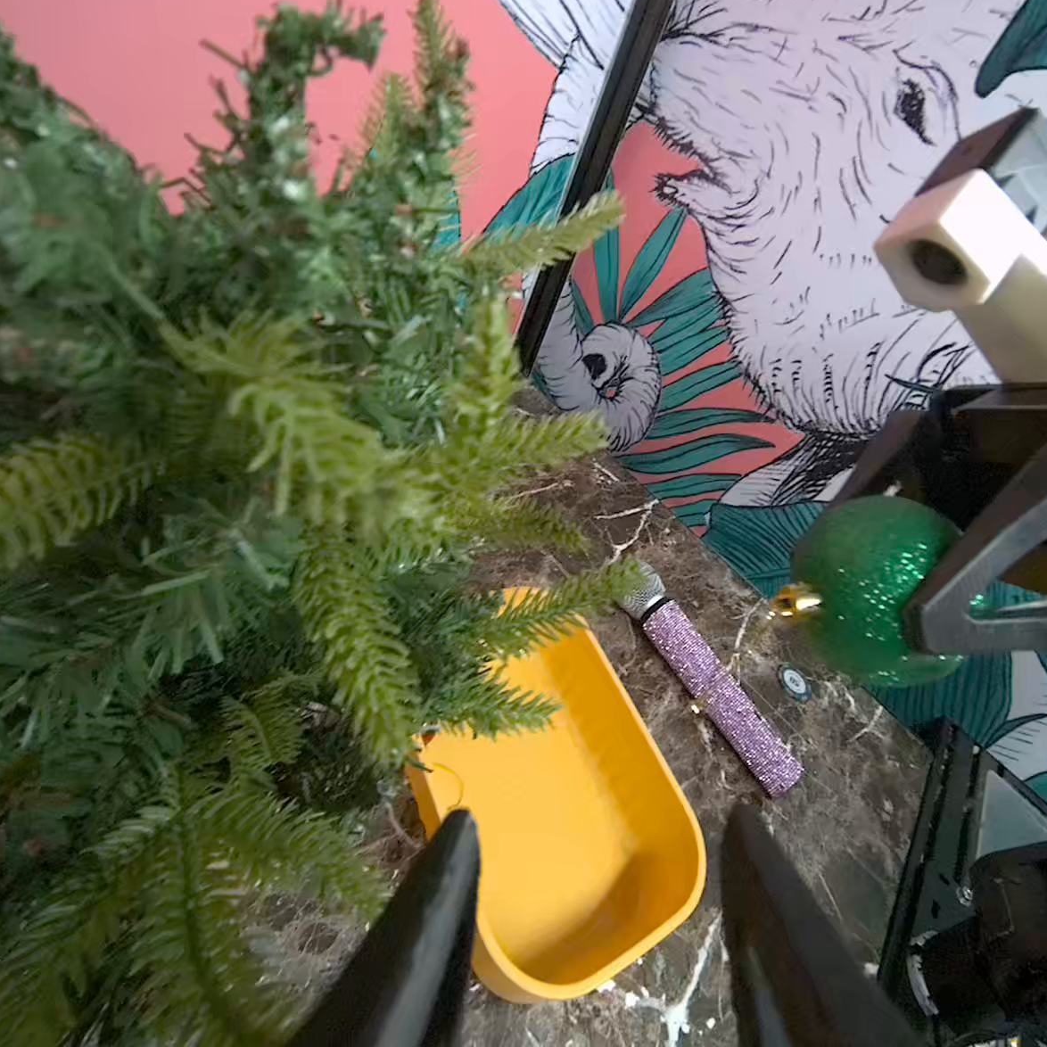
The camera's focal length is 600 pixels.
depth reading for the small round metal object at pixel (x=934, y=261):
0.185 m
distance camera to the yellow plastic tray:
0.433 m
